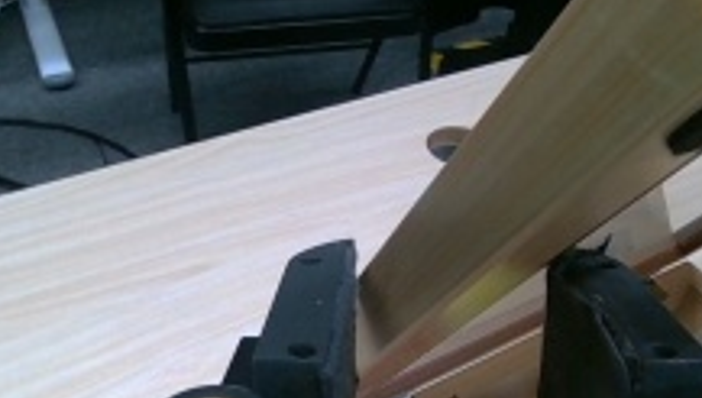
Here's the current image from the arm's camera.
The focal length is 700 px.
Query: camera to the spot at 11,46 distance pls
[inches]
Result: approximately 71.6 inches
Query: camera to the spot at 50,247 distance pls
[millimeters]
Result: approximately 419 millimeters
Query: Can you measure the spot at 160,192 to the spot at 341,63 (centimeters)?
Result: approximately 142.5 centimeters
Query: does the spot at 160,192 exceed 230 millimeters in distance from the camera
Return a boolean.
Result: true
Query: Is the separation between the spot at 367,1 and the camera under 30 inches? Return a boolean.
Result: false
